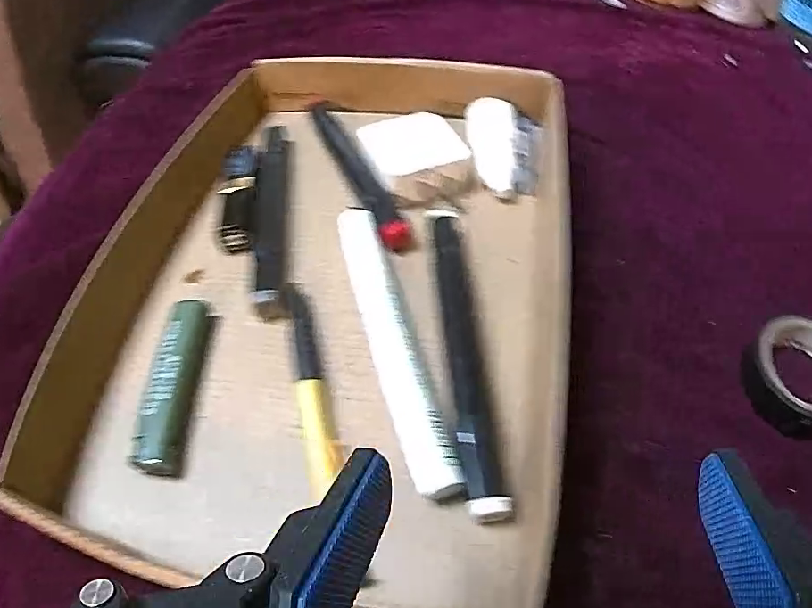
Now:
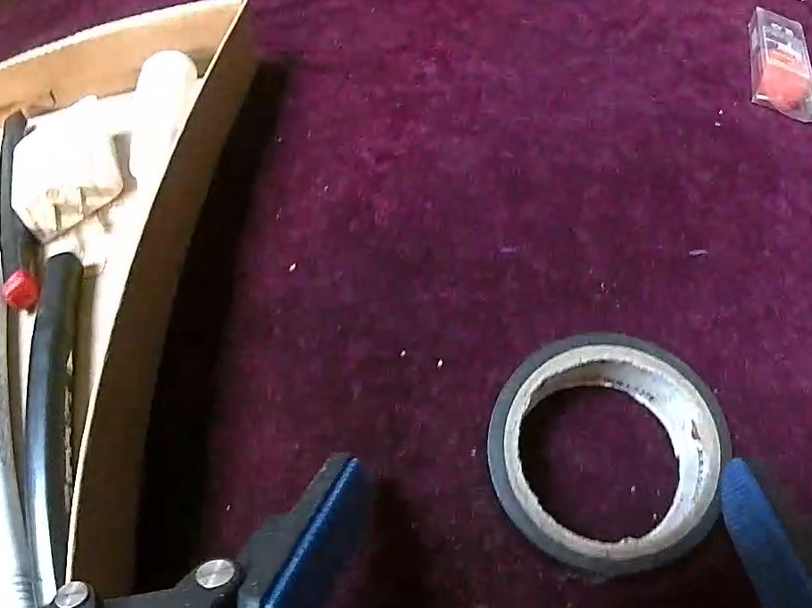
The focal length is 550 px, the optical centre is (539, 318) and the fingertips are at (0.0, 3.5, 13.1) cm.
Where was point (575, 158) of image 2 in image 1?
[763, 226]
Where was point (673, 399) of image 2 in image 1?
out of view
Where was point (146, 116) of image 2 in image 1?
[488, 140]
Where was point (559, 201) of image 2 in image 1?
[760, 252]
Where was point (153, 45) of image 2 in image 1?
[481, 89]
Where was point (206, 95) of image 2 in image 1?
[558, 141]
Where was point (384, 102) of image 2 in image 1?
[643, 172]
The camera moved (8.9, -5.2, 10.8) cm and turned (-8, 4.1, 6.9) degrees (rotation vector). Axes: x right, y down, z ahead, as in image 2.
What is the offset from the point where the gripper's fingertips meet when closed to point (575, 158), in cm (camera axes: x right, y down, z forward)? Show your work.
Match in image 1: (763, 226)
Lens distortion: too large to triangulate
Depth ≈ 19.2 cm
Right of the camera ≈ 1.3 cm
Down from the camera ≈ -5.8 cm
Offset = (right, down, depth) - fingertips = (1.3, -5.8, 19.2) - (0.0, 3.5, 13.1) = (1.3, -9.3, 6.1) cm
Between the fingers? no
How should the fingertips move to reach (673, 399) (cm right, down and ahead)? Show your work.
Match in image 1: out of view, so can't triangulate
Depth ≈ 13.9 cm
Right of the camera = (x - centre x) * depth / focal length = (673 - 539) * 13.9 / 550 = 3.4 cm
Down from the camera = (y - centre y) * depth / focal length = (399 - 318) * 13.9 / 550 = 2.0 cm
Offset = (right, down, depth) - fingertips = (3.4, 2.0, 13.9) - (0.0, 3.5, 13.1) = (3.4, -1.5, 0.8) cm
Between the fingers? maybe
